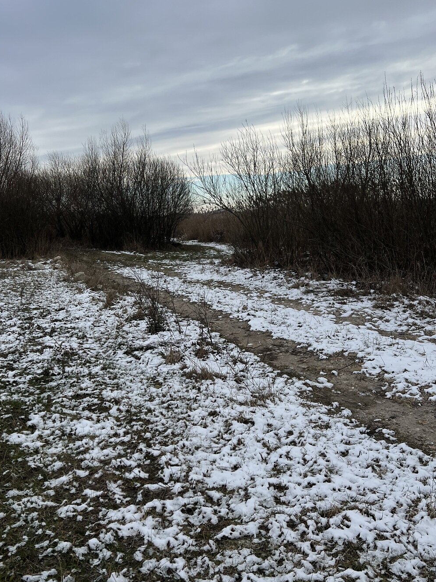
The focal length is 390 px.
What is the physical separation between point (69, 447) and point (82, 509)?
76 cm

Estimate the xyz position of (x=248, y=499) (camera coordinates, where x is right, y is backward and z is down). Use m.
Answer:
(0.20, -2.57, 1.38)

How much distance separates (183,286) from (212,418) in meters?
6.52

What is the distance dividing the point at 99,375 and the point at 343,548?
3.15m

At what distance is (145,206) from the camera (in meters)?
21.3

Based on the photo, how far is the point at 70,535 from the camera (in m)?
2.29

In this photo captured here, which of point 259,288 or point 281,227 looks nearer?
point 259,288

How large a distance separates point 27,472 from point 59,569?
3.22ft

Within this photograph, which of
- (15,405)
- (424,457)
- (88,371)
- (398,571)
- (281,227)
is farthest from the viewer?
(281,227)

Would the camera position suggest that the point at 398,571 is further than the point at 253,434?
No

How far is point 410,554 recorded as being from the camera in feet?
6.97

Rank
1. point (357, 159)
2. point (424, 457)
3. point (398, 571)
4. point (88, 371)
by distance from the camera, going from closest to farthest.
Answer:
1. point (398, 571)
2. point (424, 457)
3. point (88, 371)
4. point (357, 159)

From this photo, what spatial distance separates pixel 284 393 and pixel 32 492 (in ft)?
7.81

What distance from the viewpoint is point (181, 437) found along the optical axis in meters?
3.30

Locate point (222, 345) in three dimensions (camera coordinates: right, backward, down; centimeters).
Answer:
(6, -539, 75)

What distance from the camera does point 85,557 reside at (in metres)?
2.15

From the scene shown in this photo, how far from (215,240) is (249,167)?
13753mm

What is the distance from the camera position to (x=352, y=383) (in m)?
4.16

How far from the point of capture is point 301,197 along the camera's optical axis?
36.2 feet

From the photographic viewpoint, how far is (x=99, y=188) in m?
22.2

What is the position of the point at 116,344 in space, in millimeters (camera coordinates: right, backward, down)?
(-1446, -5500, 766)

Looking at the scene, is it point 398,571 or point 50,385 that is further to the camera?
point 50,385

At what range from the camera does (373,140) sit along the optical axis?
877 cm
